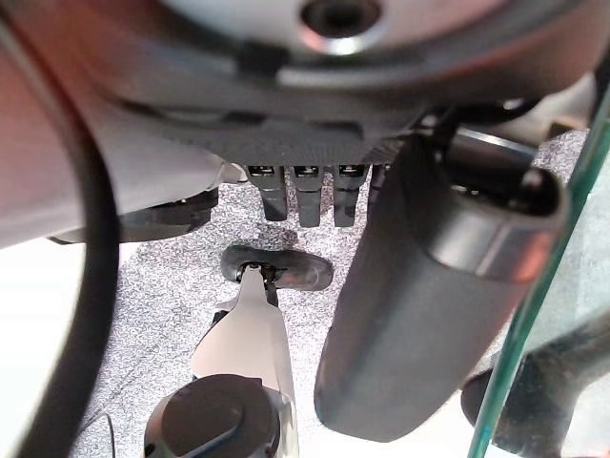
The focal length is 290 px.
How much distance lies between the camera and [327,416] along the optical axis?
0.10 metres

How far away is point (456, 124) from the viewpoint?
5.4cm

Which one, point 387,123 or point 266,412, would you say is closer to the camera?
point 387,123

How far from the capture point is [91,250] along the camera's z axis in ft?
0.24

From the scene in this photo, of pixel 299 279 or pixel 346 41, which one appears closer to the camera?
pixel 346 41

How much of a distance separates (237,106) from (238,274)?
0.49m

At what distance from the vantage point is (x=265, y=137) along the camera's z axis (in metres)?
0.07

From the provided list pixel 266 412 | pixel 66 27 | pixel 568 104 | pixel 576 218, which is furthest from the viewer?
pixel 266 412

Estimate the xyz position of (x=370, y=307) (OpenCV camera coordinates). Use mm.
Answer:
(12, 15, 67)

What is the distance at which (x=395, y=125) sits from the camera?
6.5cm

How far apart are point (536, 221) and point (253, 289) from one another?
0.43 metres

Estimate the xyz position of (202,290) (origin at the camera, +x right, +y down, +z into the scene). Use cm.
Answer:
(-23.0, 9.7, 57.3)

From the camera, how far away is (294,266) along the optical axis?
0.54 m

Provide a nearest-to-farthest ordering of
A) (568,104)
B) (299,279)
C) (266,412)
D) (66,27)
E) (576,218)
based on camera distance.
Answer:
(66,27), (568,104), (576,218), (266,412), (299,279)

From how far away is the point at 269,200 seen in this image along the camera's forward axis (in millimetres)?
150

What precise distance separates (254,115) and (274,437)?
22.8cm

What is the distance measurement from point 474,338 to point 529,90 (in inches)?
1.84

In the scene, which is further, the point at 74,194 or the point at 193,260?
the point at 193,260

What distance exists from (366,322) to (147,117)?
67 millimetres

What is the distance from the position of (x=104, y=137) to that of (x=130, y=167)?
0.01 metres

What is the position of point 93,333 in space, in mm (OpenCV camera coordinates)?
(-67, 27, 86)

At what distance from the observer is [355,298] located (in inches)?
2.99

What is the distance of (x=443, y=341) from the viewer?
0.06 meters
